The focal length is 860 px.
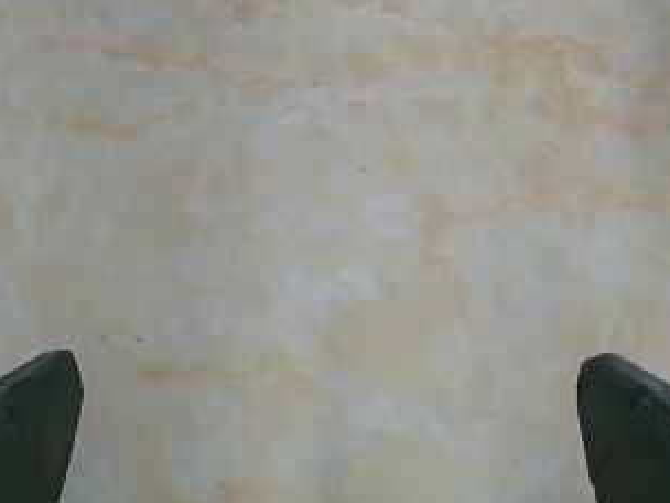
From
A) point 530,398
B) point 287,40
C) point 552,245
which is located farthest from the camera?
point 287,40

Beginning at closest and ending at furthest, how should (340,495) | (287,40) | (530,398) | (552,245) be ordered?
(340,495), (530,398), (552,245), (287,40)

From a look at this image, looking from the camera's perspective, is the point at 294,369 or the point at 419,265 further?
the point at 419,265

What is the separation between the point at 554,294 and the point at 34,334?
0.240 m

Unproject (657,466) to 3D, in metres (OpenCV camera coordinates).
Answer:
(0.043, 0.029, 0.115)

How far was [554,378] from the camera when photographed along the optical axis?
0.394 metres

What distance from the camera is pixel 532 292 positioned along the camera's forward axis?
416 millimetres

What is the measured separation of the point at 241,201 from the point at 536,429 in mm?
171

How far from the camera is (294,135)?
0.440m

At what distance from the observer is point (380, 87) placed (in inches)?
18.43

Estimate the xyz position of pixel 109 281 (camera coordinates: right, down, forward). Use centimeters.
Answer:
(-9.9, 1.3, 37.8)

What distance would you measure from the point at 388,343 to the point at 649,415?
26.8cm

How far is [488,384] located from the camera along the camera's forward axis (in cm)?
38.6

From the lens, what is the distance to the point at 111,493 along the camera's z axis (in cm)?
33.0

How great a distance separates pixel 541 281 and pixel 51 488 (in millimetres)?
322

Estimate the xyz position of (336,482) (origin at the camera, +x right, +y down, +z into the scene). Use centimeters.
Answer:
(0.0, 9.4, 34.9)

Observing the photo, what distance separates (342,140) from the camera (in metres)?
0.444

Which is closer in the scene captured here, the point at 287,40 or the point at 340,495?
the point at 340,495

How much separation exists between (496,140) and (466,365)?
0.449 feet

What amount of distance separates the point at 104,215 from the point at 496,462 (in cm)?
20.7

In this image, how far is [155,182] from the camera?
0.409 meters

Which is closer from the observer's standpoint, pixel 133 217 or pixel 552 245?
pixel 133 217

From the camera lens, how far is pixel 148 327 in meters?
0.370
